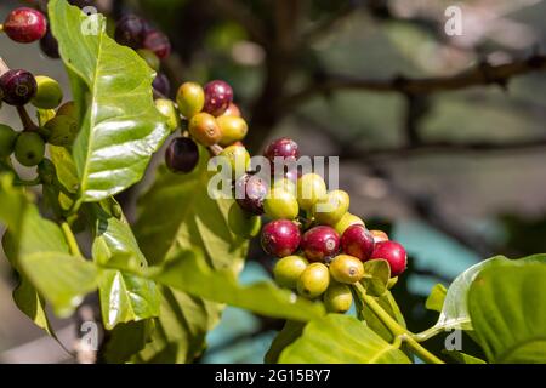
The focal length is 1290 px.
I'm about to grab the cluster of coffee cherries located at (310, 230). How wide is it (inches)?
My estimate is 1.5 in.
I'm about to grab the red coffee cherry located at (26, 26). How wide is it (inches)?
My estimate is 0.5 in.
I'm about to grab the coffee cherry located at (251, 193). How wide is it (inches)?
My estimate is 0.4 in.
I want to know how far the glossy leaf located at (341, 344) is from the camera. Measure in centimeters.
Approximately 40.2 cm.
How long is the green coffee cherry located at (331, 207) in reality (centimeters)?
Somewhere around 1.4 cm.
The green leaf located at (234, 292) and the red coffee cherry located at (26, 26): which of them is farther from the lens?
That would be the red coffee cherry.
